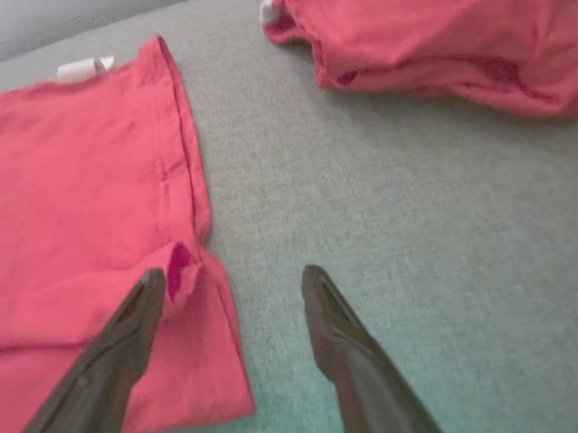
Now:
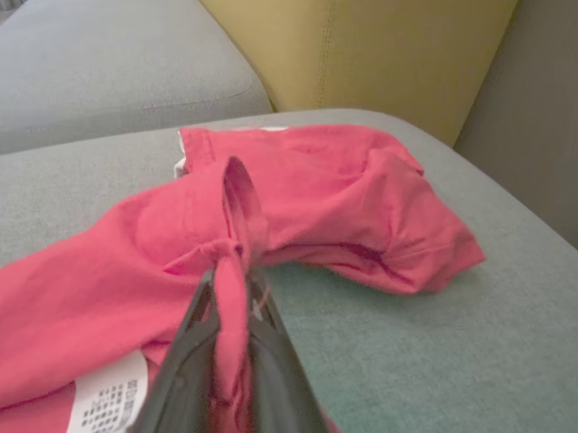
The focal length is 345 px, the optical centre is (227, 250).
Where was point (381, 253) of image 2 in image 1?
[520, 66]
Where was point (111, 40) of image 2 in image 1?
out of view
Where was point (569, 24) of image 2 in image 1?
out of view
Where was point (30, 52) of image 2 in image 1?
out of view
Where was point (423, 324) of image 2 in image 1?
[562, 154]
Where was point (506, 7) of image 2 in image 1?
out of view
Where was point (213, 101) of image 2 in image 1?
out of view
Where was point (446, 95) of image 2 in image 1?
out of view
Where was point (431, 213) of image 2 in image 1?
out of view
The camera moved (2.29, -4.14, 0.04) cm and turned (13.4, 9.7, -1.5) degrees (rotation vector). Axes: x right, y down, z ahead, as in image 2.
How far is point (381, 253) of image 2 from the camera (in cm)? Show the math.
Match in image 1: (520, 66)
Lens distortion: too large to triangulate
Depth ≈ 18.2 cm
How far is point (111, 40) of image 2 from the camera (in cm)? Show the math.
Match in image 1: out of view, so can't triangulate
Depth ≈ 58.6 cm
